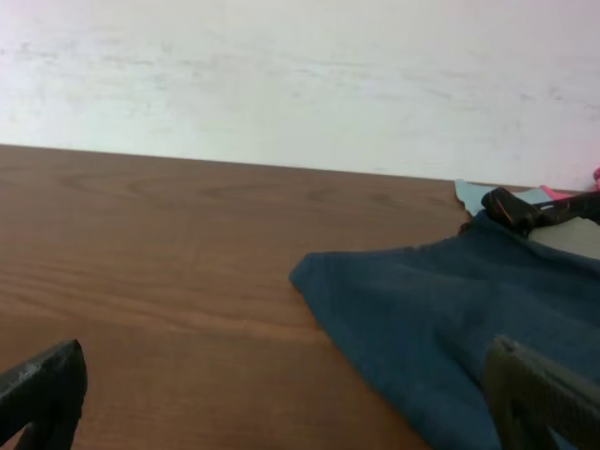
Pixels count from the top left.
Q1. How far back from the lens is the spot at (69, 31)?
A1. 53.3 centimetres

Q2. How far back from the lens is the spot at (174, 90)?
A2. 56.7 centimetres

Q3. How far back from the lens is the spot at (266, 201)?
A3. 51.9 centimetres

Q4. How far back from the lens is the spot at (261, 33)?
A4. 52.7 centimetres

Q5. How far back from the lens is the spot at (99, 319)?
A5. 32.4 centimetres

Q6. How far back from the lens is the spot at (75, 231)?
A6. 42.9 centimetres

